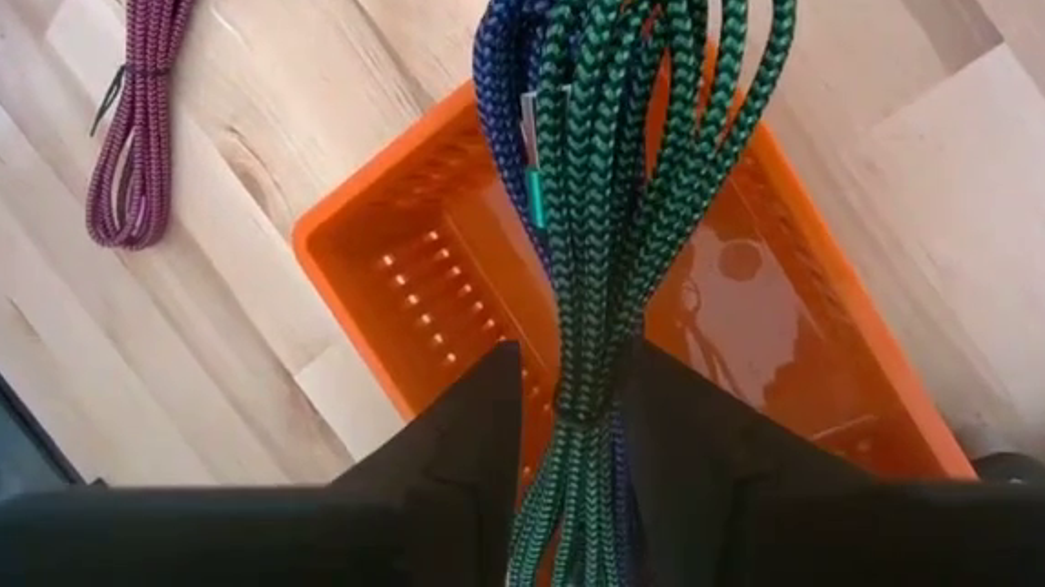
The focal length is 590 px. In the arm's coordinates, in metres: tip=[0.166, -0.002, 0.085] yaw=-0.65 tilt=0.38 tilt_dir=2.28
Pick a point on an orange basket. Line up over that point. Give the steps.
Orange basket: at (411, 278)
Going straight down, the gripper lands at: (573, 362)
Error right in the picture ≈ -0.066 m
Error up in the picture ≈ -0.006 m (measured parallel to the ground, though from here the point appears above the landing spot)
Picture right, in the arm's axes = (cos(yaw), sin(yaw)) = (cos(-0.65), sin(-0.65)) = (0.796, -0.605)
Picture up, in the arm's axes = (-sin(yaw), cos(yaw)) = (0.605, 0.796)
Move = error right · picture right + error up · picture up = -0.066 · (0.796, -0.605) + (-0.006) · (0.605, 0.796) = (-0.056, 0.035) m
Target = tip + move = (0.166, -0.002) + (-0.056, 0.035) = (0.110, 0.033) m
Length of the move = √((-0.056)² + 0.035²) = 0.066 m
Lined up already (within 0.02 m)? 0.066 ≥ 0.02, so no
